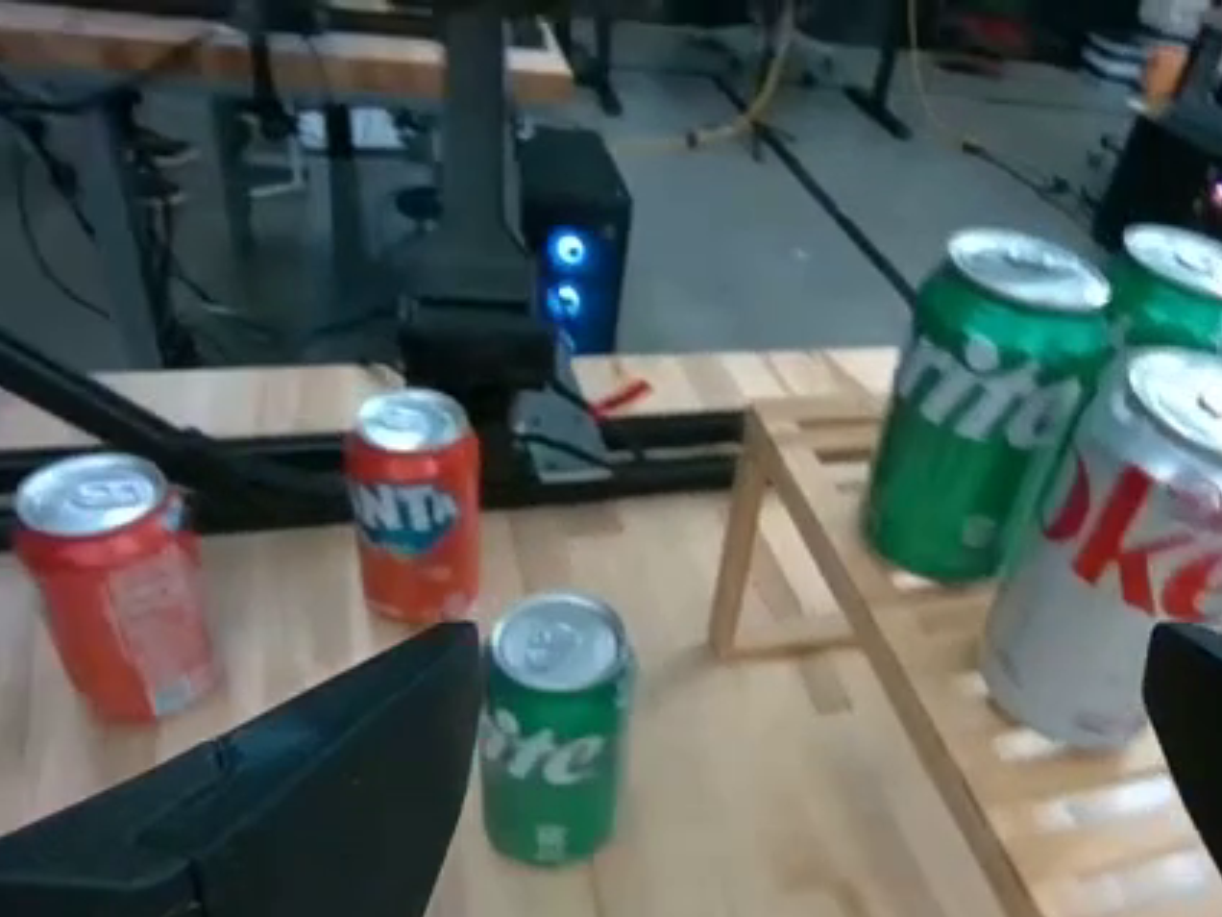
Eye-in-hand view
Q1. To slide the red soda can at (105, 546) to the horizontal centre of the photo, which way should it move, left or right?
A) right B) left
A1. A

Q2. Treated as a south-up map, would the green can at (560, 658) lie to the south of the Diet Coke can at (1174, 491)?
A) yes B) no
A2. B

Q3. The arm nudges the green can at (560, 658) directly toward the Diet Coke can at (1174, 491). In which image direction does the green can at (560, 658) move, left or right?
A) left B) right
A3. B

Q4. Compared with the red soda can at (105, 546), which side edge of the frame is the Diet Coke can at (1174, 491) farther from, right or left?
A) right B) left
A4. B

